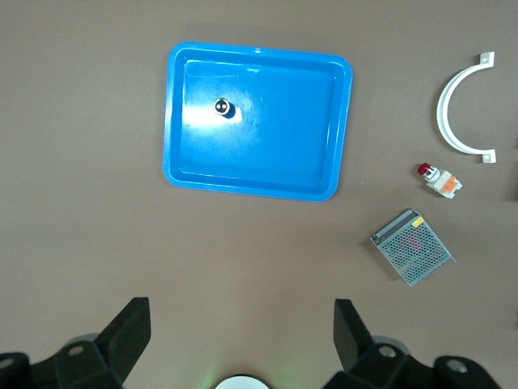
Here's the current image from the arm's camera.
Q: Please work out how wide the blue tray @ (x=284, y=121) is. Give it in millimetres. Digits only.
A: 336
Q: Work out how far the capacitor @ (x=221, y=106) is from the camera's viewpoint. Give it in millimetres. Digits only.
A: 553
